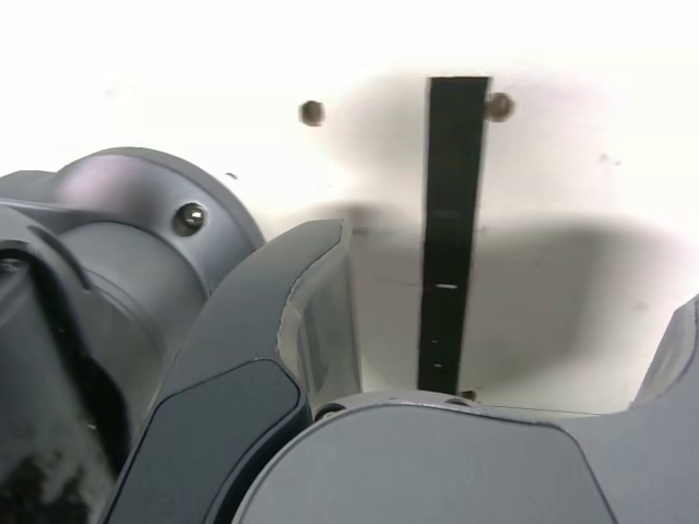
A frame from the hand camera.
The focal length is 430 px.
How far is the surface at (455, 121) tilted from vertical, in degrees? 90 deg
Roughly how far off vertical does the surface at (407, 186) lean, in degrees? 90 deg
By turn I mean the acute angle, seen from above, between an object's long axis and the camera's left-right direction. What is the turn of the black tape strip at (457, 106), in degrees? 87 deg
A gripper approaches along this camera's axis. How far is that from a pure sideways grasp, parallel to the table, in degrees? 60 deg
